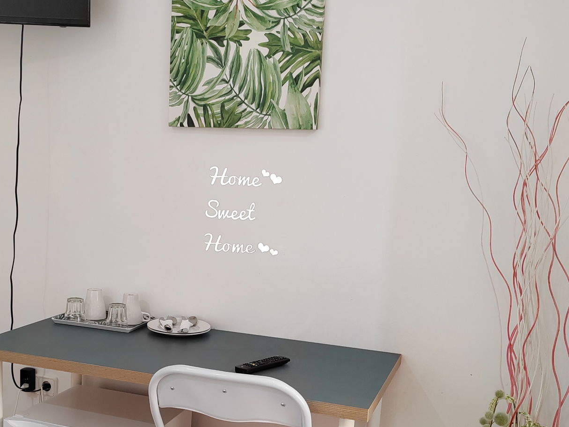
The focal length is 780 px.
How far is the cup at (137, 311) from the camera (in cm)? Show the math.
Opposite edges: (135, 293), (135, 324)
Actual size ≈ 10.8 cm
Size in the image = 324 - 293 = 31 px
Distance from the camera = focal length × actual size / size in the image = 780 × 10.8 / 31 = 271.7 cm
